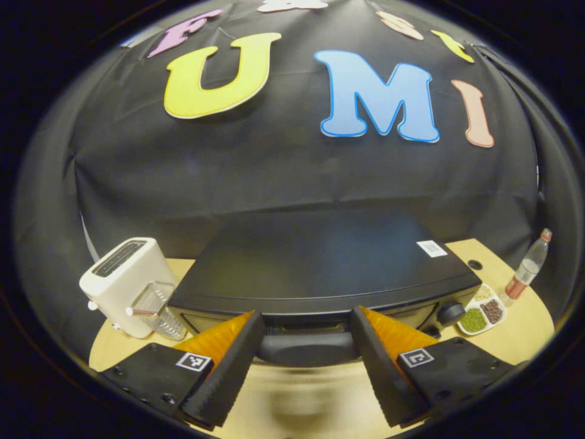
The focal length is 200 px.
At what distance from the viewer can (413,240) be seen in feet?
0.729

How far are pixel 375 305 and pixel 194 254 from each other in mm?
587

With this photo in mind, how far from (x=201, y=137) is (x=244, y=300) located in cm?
42.9

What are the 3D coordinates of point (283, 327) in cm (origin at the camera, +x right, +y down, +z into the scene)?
(-0.9, 10.6, 14.4)

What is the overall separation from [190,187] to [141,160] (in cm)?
20.2

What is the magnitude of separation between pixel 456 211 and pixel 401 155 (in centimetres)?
30.9

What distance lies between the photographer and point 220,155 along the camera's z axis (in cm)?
42.2

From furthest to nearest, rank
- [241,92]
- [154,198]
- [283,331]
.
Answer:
[154,198] → [241,92] → [283,331]

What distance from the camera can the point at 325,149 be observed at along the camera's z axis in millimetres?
418

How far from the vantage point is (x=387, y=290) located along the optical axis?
0.149m

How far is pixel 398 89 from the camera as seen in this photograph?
0.339 meters

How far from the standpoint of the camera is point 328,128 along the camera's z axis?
1.299 feet

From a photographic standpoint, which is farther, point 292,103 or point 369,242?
point 292,103

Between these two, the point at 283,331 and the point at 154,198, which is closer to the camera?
the point at 283,331

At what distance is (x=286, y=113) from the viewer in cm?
38.2

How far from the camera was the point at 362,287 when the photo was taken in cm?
15.8

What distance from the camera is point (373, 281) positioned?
0.162 meters

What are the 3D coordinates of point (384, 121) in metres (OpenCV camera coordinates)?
(0.220, -0.274, 0.382)

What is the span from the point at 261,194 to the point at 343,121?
28.2 centimetres

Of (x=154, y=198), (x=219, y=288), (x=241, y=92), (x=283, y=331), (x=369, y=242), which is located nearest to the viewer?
(x=283, y=331)

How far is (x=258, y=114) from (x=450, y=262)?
469mm

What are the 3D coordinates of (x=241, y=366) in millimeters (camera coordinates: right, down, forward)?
(-30, 90, 74)
